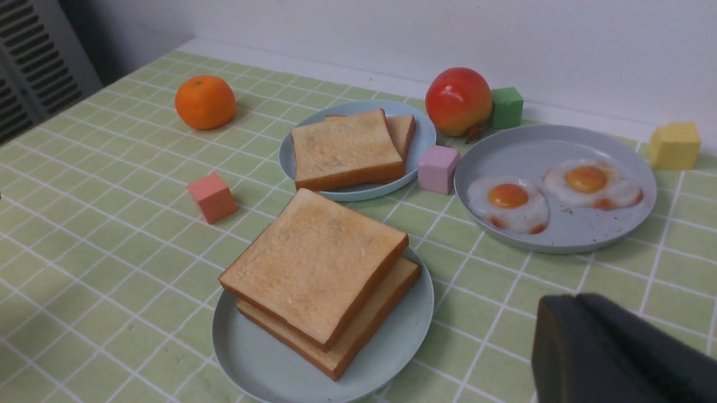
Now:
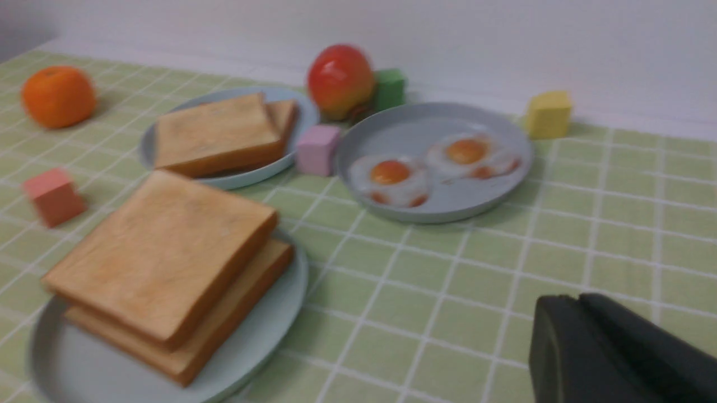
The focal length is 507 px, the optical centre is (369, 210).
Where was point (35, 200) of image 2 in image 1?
[199, 201]
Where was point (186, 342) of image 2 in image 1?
[336, 344]
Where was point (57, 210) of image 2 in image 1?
[216, 209]
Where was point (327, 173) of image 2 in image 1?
[446, 192]
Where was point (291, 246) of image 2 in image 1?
[419, 266]
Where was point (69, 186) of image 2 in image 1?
[226, 190]
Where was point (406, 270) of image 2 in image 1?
[525, 297]
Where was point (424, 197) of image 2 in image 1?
[543, 225]
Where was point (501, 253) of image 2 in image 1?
[620, 289]
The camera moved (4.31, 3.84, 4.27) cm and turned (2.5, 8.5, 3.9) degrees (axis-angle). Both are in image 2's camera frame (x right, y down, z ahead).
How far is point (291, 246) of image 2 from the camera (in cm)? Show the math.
In image 1: (419, 266)
Lens distortion: small
Without the rotation = (419, 266) rotated by (-2.5, -8.5, -3.9) degrees = (348, 287)
Parallax in x = 348 - 291 = 57 px
Pixels from centre = 348 - 369 = -21 px
Depth = (focal length × move right - pixels from centre × move ahead) / parallax = (507 × 4.31 - (-21) × 4.27) / 57 = (2185.17 - (-89.67)) / 57 = 2274.84 / 57 = 39.9 cm
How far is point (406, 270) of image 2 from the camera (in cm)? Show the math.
In image 1: (525, 297)
Lens distortion: small
Without the rotation = (525, 297) rotated by (-2.5, -8.5, -3.9) degrees = (453, 309)
Parallax in x = 453 - 406 = 47 px
Pixels from centre = 453 - 369 = 84 px
Depth = (focal length × move right - pixels from centre × move ahead) / parallax = (507 × 4.31 - 84 × 4.27) / 47 = (2185.17 - 358.68) / 47 = 1826.49 / 47 = 38.9 cm
